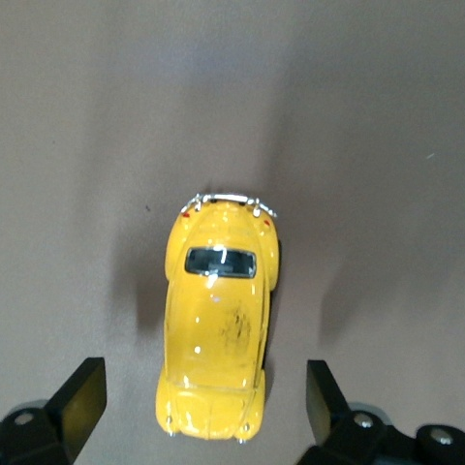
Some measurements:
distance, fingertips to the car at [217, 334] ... 3.2 cm
